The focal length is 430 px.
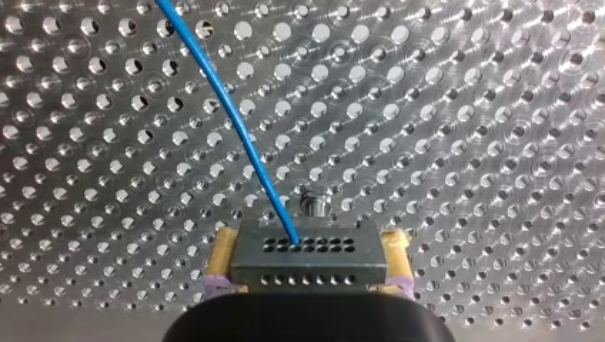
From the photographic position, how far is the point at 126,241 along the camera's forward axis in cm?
28.1

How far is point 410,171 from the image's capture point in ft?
0.822

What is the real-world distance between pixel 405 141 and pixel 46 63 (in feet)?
0.656

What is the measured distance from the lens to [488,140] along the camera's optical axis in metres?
0.240

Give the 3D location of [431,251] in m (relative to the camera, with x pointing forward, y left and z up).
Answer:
(0.275, -0.081, -0.044)

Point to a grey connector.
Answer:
(307, 268)

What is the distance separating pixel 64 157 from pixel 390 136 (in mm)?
191

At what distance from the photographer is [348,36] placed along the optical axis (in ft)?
0.715

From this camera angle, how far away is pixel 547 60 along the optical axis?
0.219m

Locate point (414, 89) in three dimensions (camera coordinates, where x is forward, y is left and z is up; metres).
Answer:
(0.229, -0.059, 0.050)

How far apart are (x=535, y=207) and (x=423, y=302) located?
9.5 centimetres

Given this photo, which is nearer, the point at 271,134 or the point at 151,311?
the point at 271,134

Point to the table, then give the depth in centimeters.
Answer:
(463, 143), 24.2 centimeters

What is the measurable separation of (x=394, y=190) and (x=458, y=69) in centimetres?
7.6

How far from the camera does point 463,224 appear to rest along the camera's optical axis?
266mm

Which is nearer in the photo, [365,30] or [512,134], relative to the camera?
[365,30]

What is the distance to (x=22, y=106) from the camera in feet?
0.796

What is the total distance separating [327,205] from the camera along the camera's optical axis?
0.857 ft

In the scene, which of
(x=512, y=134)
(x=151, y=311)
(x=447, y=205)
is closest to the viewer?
(x=512, y=134)
